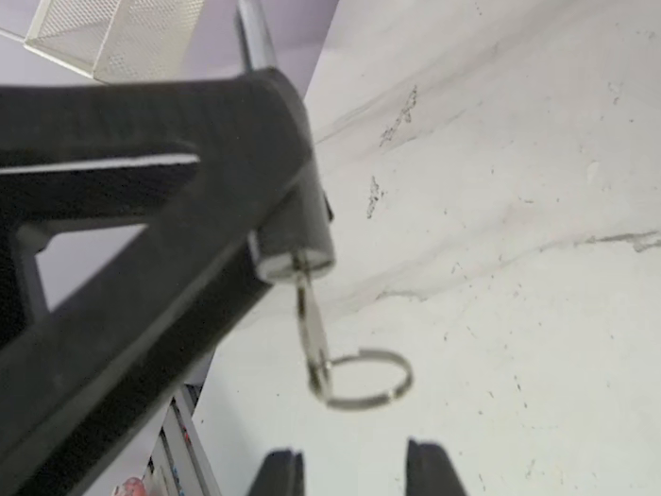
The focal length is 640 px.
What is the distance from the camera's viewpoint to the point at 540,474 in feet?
0.897

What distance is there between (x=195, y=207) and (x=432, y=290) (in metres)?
0.278

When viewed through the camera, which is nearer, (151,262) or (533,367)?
(151,262)

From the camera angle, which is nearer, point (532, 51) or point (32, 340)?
point (32, 340)

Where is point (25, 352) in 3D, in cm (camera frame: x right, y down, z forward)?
(-3.8, 1.1, 8.3)

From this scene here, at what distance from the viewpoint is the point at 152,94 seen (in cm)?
9.4

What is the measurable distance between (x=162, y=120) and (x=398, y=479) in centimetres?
29.1

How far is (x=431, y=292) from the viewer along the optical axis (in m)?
0.358

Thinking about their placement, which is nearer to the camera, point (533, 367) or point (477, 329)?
point (533, 367)

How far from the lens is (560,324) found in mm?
278

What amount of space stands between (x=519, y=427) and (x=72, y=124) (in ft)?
0.800

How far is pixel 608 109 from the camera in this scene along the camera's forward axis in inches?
10.85

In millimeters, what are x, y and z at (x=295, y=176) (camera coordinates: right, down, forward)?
(-5, -10, 92)

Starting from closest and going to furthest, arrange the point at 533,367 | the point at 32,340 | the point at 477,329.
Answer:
the point at 32,340 → the point at 533,367 → the point at 477,329

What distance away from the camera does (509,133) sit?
12.96 inches

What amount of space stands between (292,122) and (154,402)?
0.059 m

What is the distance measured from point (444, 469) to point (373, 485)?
288 millimetres

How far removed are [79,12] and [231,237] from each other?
18.90 inches

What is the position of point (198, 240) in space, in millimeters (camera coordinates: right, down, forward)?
(-18, -2, 90)

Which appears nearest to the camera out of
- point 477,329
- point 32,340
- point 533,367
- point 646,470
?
point 32,340

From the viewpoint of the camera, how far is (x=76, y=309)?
0.086m

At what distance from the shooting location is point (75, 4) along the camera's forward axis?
19.41 inches

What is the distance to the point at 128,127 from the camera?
0.303 ft
